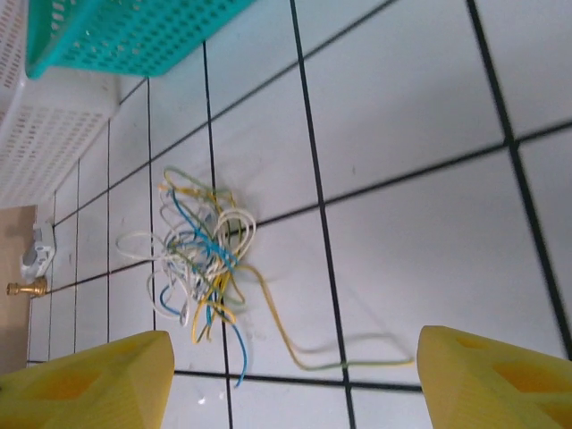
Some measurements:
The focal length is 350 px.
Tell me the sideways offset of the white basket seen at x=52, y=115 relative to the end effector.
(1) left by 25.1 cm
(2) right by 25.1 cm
1

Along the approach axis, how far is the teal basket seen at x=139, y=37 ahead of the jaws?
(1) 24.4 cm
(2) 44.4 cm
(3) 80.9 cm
1

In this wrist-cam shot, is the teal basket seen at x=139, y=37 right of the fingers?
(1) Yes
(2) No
2

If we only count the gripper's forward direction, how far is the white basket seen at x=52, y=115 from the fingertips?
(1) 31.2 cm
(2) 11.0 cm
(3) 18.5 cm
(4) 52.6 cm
1

